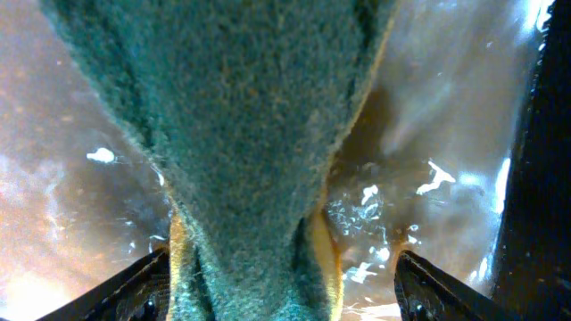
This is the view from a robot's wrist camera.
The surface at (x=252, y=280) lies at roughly 2.9 in from the camera.
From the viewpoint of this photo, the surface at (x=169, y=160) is 2.5 in away.
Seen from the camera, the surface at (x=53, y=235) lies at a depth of 3.5 in.
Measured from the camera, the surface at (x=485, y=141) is 3.2 in away.
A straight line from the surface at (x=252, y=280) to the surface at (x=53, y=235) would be 2.6 in long.
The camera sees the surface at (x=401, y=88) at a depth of 2.9 in.
